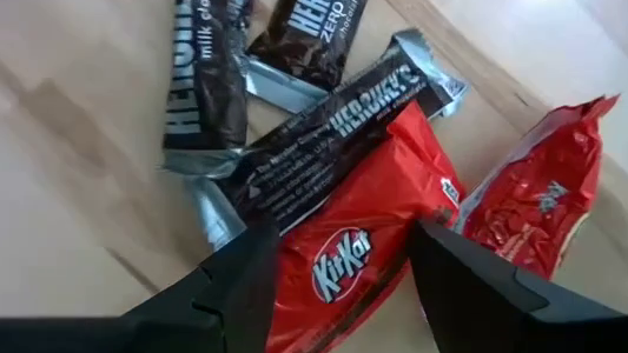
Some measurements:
Depth reading at the surface at (469, 44)?
13.3 centimeters
The surface at (458, 294) and the surface at (415, 100): which is further from the camera?
the surface at (415, 100)
How far off is the red bar at (349, 262) from whoever took this picture?
10.4 centimeters
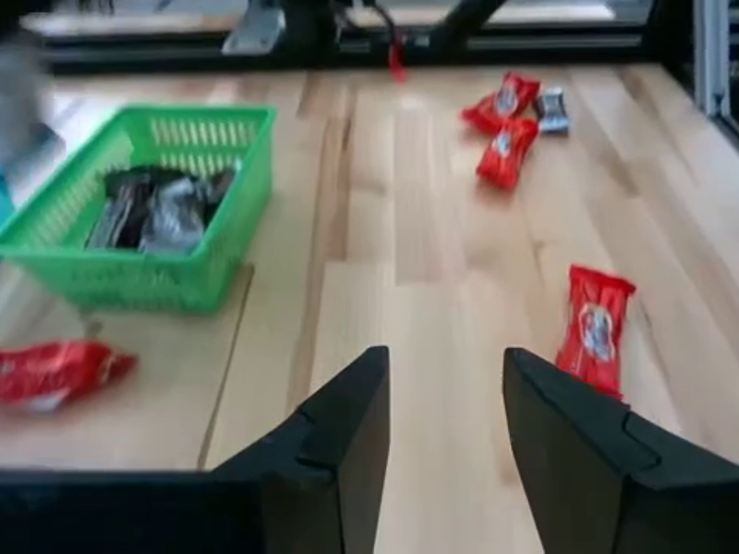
Depth reading at the surface at (357, 253)?
31.9 centimeters
The surface at (533, 368) and the surface at (20, 256): which is further from the camera?
the surface at (20, 256)
How far off is the surface at (496, 477) from whoever took this picture?
21.3 centimeters
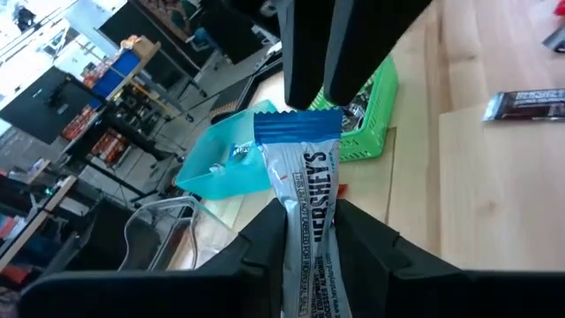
Depth reading at the blue-and-white candy at (304, 191)?
9.4 centimeters
The green basket at (375, 101) and the surface at (139, 88): which is further from the camera?
the surface at (139, 88)
How far off is the surface at (511, 90) from whoever took this picture?
25.3 centimeters
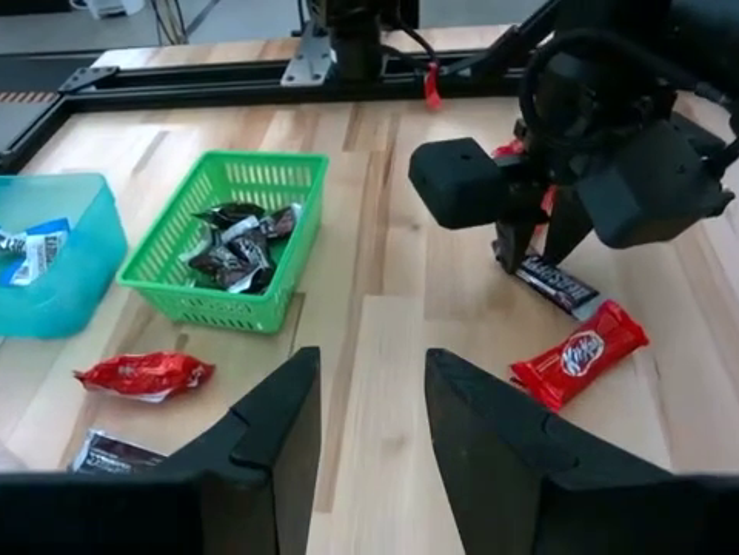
Depth reading at the red bar at (578, 353)?
30.8 centimeters
The surface at (137, 346) and the surface at (573, 167): which is further from the camera?
the surface at (137, 346)
How far off is the surface at (516, 329) from whoever took this picture?
34.0 centimeters
